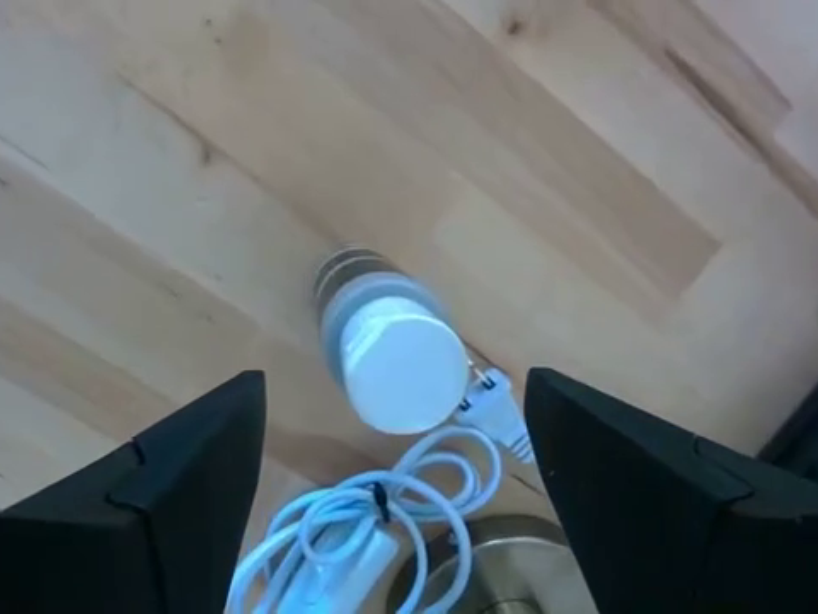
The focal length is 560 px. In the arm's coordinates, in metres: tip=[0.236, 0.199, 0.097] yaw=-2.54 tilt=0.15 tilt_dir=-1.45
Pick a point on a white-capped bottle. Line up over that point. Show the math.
White-capped bottle: at (391, 355)
Where the gripper would land: (402, 376)
Offset right in the image: about -0.002 m
Offset up in the image: about 0.005 m
Image right, in the arm's axes = (cos(yaw), sin(yaw)) = (cos(-2.54), sin(-2.54)) = (-0.824, -0.566)
Image up, in the arm's axes = (-sin(yaw), cos(yaw)) = (0.566, -0.824)
Move = offset right * image right + offset up * image up = -0.002 * (-0.824, -0.566) + 0.005 * (0.566, -0.824) = (0.004, -0.003) m
Goal = tip + move = (0.236, 0.199) + (0.004, -0.003) = (0.240, 0.196) m
Length of the move = sqrt(0.004^2 + (-0.003)^2) = 0.005 m
Lined up before moving (within 0.02 m)? 0.005 < 0.02, so yes
